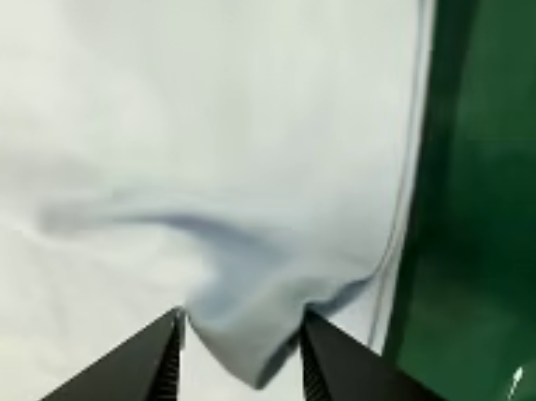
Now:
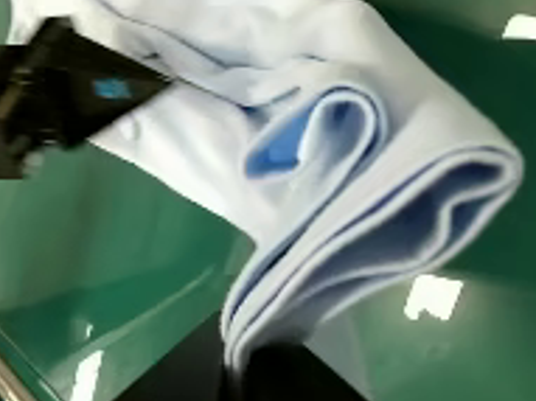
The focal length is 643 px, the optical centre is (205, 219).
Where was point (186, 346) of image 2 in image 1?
on the gripper
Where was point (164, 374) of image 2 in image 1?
on the gripper
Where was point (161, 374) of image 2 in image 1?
on the gripper
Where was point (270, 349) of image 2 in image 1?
on the gripper
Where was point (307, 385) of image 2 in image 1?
on the gripper
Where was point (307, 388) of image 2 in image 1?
on the gripper
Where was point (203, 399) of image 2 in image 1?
on the gripper
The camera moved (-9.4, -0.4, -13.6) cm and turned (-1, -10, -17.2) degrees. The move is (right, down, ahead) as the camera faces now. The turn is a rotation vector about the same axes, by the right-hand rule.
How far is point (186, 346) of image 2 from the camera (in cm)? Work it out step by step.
In image 1: it moves with the camera, so can't triangulate
Depth ≈ 14.0 cm
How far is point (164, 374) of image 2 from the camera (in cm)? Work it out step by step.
In image 1: it moves with the camera, so can't triangulate
Depth ≈ 12.5 cm
